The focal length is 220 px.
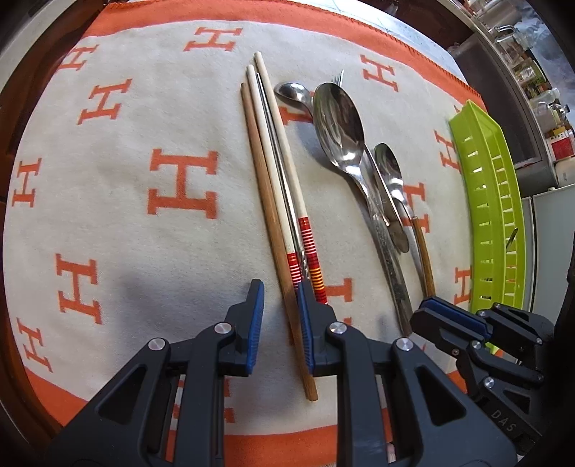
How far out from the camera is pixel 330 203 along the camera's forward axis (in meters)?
0.14

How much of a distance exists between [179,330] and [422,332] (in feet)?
0.48

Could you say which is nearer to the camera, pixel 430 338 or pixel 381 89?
pixel 430 338

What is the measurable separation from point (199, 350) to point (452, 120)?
319mm

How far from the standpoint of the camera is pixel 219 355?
0.07 meters

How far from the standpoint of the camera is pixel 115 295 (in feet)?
0.34

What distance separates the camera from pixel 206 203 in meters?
0.12

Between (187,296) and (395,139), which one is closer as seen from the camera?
(187,296)

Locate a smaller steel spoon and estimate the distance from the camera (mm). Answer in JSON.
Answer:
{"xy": [293, 93], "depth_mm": 142}

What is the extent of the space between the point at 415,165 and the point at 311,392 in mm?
197

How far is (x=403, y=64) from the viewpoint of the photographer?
189 mm

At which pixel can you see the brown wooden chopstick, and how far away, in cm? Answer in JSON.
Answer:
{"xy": [267, 200], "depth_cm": 12.9}

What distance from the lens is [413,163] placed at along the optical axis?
0.535 feet

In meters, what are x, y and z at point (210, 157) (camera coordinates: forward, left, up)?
(0.127, 0.044, 0.042)

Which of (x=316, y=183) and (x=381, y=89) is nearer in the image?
(x=316, y=183)

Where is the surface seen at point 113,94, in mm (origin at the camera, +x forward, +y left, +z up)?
(114, 135, 105)

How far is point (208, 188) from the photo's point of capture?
0.408 ft

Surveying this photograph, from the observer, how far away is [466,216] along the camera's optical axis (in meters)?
0.18

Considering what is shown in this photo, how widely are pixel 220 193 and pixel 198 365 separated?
95 mm
